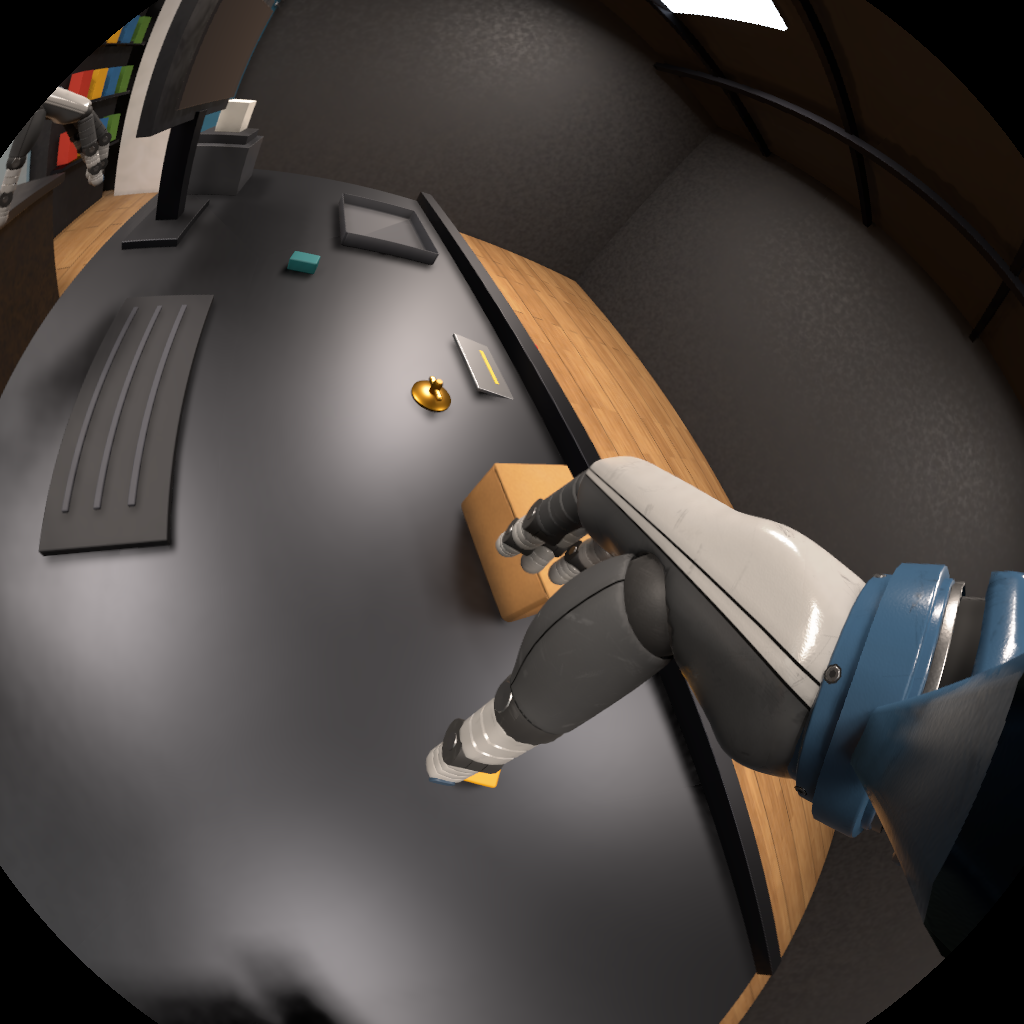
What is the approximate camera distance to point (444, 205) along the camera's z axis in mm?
3363

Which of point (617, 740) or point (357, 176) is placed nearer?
point (617, 740)

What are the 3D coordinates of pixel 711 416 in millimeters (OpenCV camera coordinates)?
(2314, -1107, 3834)

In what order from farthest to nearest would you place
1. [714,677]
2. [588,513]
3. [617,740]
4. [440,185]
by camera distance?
[440,185], [617,740], [588,513], [714,677]

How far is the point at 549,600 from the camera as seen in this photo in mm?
119

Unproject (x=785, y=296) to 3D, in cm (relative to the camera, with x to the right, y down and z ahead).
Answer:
(299.8, -236.2, 285.7)

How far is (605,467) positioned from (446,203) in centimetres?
490.7

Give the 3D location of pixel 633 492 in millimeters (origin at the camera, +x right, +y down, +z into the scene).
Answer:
(42, -7, 124)

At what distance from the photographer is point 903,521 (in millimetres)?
2188

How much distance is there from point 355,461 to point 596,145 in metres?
5.30

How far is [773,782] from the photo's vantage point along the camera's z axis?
188.0 centimetres

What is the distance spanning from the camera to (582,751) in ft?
1.30

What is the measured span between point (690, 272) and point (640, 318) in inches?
38.09

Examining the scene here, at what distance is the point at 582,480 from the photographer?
169mm

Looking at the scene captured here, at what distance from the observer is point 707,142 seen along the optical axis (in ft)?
9.42

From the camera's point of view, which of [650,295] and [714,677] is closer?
[714,677]

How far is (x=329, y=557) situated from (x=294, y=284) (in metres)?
0.55

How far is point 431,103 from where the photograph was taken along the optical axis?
6.861 ft

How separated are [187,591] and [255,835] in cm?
23.2

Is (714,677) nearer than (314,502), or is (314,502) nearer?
(714,677)

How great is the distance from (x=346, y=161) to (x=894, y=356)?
5862mm

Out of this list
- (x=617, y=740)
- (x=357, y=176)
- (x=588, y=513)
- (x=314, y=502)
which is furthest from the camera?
(x=357, y=176)

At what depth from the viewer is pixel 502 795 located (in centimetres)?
32.0
